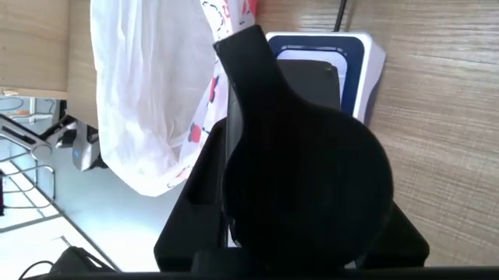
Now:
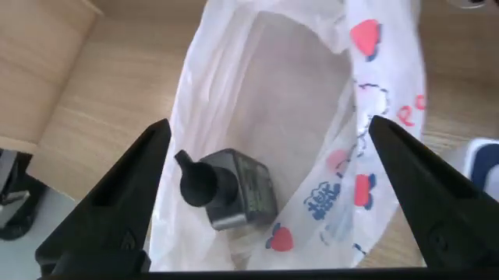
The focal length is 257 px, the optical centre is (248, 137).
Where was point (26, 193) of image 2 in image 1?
hidden
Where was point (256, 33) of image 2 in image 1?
out of view
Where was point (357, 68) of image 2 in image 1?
out of view
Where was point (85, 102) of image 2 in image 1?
[83, 53]
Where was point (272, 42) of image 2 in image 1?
out of view
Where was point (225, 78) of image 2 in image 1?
[132, 18]
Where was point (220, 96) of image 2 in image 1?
[131, 33]
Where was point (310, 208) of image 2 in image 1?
hidden
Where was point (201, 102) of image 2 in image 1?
[114, 41]
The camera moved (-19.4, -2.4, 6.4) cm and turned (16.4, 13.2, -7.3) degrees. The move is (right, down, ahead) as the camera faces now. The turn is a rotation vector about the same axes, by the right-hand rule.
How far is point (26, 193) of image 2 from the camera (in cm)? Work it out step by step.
In image 1: hidden, so can't triangulate
Depth: about 141.5 cm
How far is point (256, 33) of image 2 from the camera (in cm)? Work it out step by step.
In image 1: out of view, so can't triangulate
Depth: about 29.5 cm
